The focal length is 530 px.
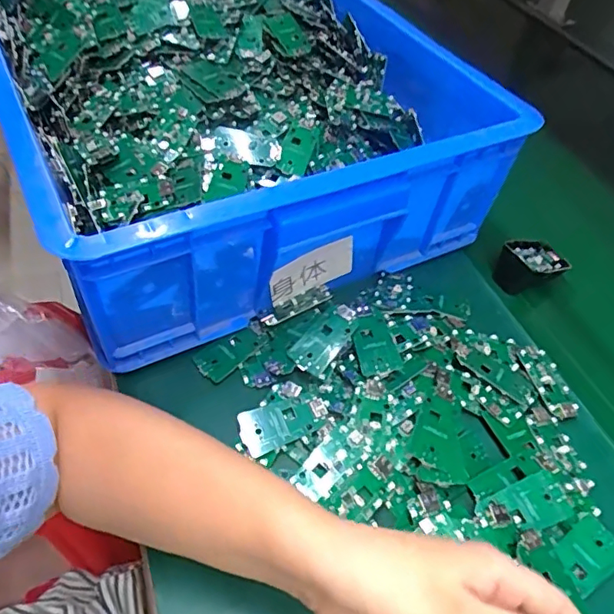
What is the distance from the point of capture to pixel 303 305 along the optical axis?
444 mm

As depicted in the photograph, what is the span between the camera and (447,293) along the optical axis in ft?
1.628

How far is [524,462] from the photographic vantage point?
0.386m

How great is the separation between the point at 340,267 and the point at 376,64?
247 mm

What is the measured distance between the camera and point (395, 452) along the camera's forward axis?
1.247 feet

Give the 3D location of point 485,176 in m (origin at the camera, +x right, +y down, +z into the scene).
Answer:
(0.159, -0.117, 0.471)

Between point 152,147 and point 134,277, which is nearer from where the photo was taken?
point 134,277

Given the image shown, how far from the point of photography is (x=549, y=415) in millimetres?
419

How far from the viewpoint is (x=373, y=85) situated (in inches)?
22.03

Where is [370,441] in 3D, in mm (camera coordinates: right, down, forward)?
(44, 94, 374)

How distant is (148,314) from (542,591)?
0.287 metres

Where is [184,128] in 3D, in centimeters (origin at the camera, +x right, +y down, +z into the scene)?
(-11.3, -16.5, 47.8)

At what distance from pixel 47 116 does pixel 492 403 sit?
458 millimetres

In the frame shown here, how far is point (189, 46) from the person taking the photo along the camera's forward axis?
0.531 m

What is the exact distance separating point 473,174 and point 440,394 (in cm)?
19.2

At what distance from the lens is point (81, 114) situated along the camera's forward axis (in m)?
0.491

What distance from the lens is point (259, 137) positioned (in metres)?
0.497

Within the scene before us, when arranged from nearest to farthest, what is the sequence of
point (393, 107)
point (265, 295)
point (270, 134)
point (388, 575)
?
point (388, 575) → point (265, 295) → point (270, 134) → point (393, 107)

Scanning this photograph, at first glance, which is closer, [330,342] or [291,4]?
[330,342]

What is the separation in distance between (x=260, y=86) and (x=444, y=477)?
41.0 centimetres

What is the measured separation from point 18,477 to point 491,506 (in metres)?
0.286

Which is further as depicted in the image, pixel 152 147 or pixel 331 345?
pixel 152 147

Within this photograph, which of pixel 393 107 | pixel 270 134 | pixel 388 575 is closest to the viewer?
pixel 388 575
